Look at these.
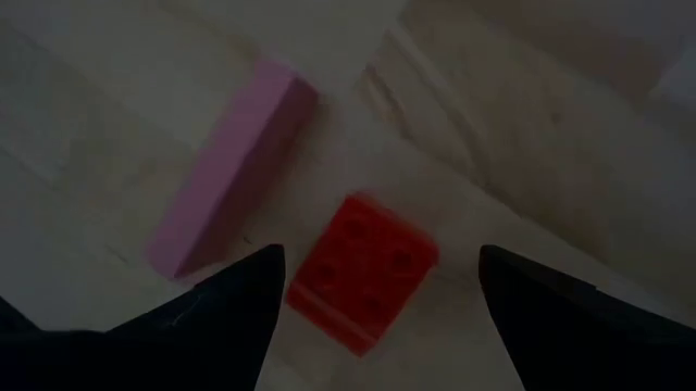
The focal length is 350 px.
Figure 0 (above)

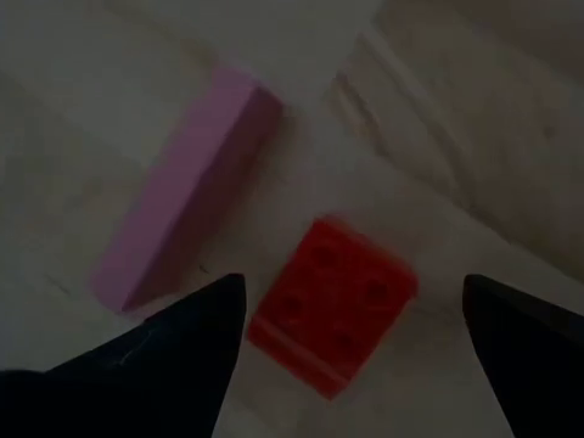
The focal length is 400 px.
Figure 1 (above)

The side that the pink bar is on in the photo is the left.
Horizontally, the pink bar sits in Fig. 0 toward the left.
